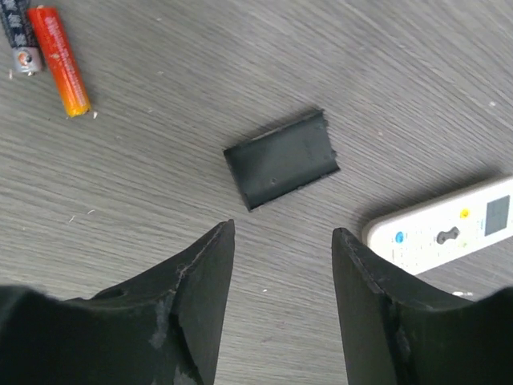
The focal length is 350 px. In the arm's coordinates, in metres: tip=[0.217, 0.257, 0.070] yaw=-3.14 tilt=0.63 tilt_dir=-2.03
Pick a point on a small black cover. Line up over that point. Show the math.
Small black cover: at (281, 158)
Spot straight below the gripper: (253, 191)
Error right in the image ~ 0.018 m
Error up in the image ~ 0.019 m
Image right, in the arm's axes = (cos(yaw), sin(yaw)) = (cos(-3.14), sin(-3.14)) = (-1.000, -0.002)
Image up, in the arm's axes = (-sin(yaw), cos(yaw)) = (0.002, -1.000)
Move = error right * image right + error up * image up = 0.018 * (-1.000, -0.002) + 0.019 * (0.002, -1.000) = (-0.018, -0.019) m
Target = tip + move = (0.217, 0.257) + (-0.018, -0.019) = (0.199, 0.238) m
Length of the move = sqrt((-0.018)**2 + (-0.019)**2) = 0.026 m
Lined up before the move (within 0.02 m)? 0.026 >= 0.02, so no
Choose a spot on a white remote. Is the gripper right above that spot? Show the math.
White remote: at (447, 224)
Spot straight below the gripper: (253, 191)
Error right in the image ~ 0.132 m
Error up in the image ~ -0.031 m
Image right, in the arm's axes = (cos(yaw), sin(yaw)) = (cos(-3.14), sin(-3.14)) = (-1.000, -0.002)
Image up, in the arm's axes = (-sin(yaw), cos(yaw)) = (0.002, -1.000)
Move = error right * image right + error up * image up = 0.132 * (-1.000, -0.002) + (-0.031) * (0.002, -1.000) = (-0.132, 0.031) m
Target = tip + move = (0.217, 0.257) + (-0.132, 0.031) = (0.085, 0.288) m
Length of the move = sqrt((-0.132)**2 + 0.031**2) = 0.136 m
Lined up (within 0.02 m)? 0.136 >= 0.02, so no
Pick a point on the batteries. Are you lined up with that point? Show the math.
Batteries: at (43, 43)
Spot straight below the gripper: (253, 191)
Error right in the image ~ -0.088 m
Error up in the image ~ 0.077 m
Image right, in the arm's axes = (cos(yaw), sin(yaw)) = (cos(-3.14), sin(-3.14)) = (-1.000, -0.002)
Image up, in the arm's axes = (-sin(yaw), cos(yaw)) = (0.002, -1.000)
Move = error right * image right + error up * image up = -0.088 * (-1.000, -0.002) + 0.077 * (0.002, -1.000) = (0.088, -0.077) m
Target = tip + move = (0.217, 0.257) + (0.088, -0.077) = (0.305, 0.180) m
Length of the move = sqrt(0.088**2 + (-0.077)**2) = 0.117 m
Lined up (within 0.02 m)? 0.117 >= 0.02, so no
